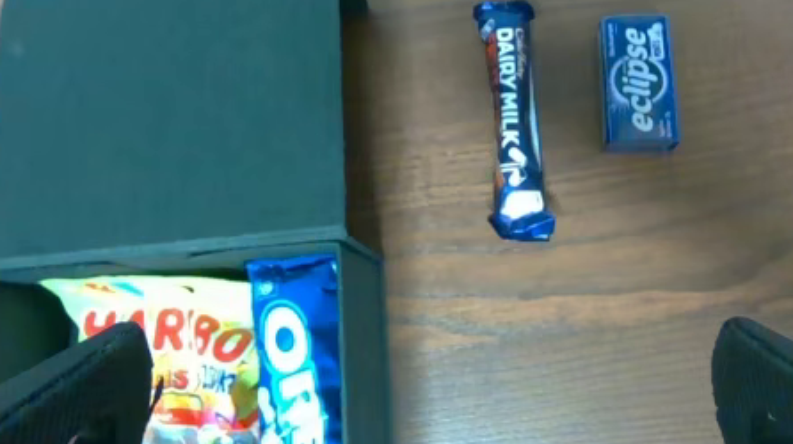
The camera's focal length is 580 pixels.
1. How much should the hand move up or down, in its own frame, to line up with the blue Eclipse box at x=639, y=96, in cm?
Shift 3.2 centimeters down.
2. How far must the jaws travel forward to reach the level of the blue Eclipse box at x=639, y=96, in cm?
23.2 centimeters forward.
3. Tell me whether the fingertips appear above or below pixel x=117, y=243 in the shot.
The fingertips appear below pixel x=117, y=243 in the shot.
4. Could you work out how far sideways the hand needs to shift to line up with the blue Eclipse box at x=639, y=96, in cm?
It's 11.7 centimeters right.
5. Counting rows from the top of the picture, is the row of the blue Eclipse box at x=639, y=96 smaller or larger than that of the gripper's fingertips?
The row number is smaller for the blue Eclipse box at x=639, y=96.
